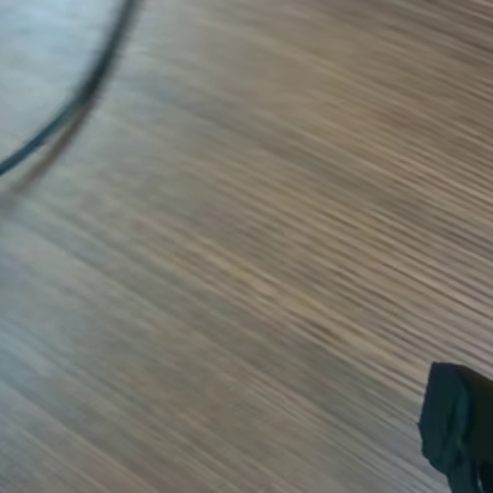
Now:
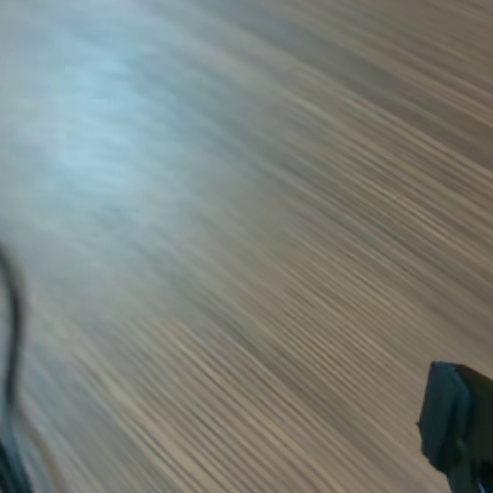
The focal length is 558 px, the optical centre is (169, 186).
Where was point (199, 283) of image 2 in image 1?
[427, 205]
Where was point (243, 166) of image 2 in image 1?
[456, 52]
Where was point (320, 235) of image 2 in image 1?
out of view
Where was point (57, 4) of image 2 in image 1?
out of view
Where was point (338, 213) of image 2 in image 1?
out of view
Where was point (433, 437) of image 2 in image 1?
on the gripper
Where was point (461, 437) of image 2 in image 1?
on the gripper
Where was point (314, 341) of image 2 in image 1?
out of view
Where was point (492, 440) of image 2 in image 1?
on the gripper
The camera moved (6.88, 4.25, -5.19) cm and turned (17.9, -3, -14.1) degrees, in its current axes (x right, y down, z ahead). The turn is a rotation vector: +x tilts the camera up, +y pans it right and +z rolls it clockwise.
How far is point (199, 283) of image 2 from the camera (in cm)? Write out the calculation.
Same point in image 1: (427, 205)
Lens distortion: small
With the camera's turn undone = (427, 205) rotated by (-17.9, 3, 14.1) degrees = (450, 465)
Shift in x = 450 − 199 = 251 px
Pixels from centre = 450 − 169 = 281 px
Depth = (focal length × move right − pixels from centre × move ahead) ÷ shift = (558 × 6.88 − 281 × (-5.19)) ÷ 251 = (3839.04 − (-1458.39)) ÷ 251 = 5297.43 ÷ 251 = 21.1 cm
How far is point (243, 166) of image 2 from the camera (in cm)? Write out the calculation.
Same point in image 1: (456, 52)
Lens distortion: small
With the camera's turn undone = (456, 52) rotated by (-17.9, 3, 14.1) degrees = (495, 305)
Shift in x = 495 − 243 = 252 px
Pixels from centre = 495 − 169 = 326 px
Depth = (focal length × move right − pixels from centre × move ahead) ÷ shift = (558 × 6.88 − 326 × (-5.19)) ÷ 252 = (3839.04 − (-1691.94)) ÷ 252 = 5530.98 ÷ 252 = 21.9 cm
